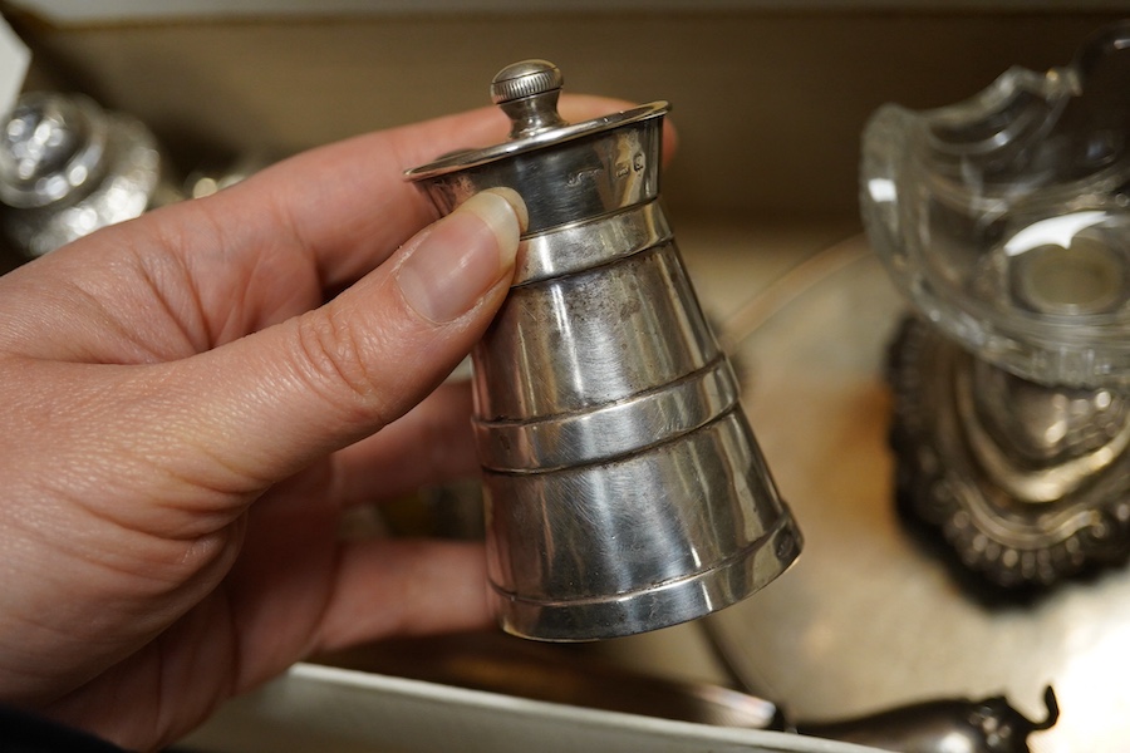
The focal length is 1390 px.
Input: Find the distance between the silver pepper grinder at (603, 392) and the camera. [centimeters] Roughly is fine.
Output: 19 cm
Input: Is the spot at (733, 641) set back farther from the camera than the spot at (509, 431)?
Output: yes
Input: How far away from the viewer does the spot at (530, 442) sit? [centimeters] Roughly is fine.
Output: 20 cm
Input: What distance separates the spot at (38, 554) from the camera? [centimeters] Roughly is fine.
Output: 20 cm
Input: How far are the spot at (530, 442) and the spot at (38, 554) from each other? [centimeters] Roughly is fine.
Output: 7 cm
